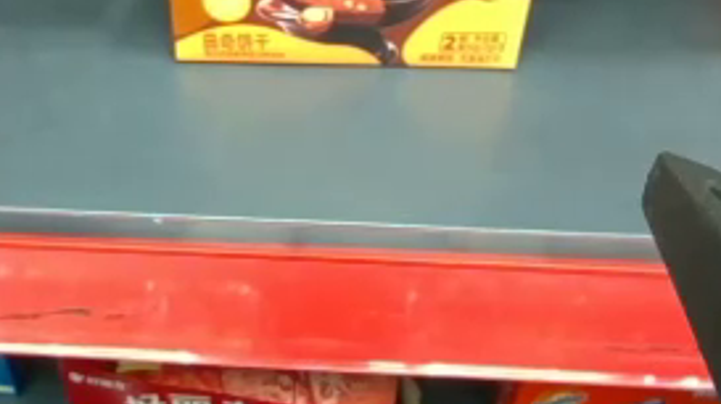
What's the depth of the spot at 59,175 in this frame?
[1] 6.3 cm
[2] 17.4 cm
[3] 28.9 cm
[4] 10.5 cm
3

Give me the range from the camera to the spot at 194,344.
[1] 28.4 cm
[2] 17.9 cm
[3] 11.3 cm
1

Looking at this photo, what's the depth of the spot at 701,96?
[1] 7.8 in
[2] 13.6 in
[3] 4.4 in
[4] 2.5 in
2

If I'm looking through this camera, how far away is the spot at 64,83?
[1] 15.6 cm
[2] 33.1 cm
2

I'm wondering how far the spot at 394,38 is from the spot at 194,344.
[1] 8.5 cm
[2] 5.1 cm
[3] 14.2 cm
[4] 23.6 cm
3

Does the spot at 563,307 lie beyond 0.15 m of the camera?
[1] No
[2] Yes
2

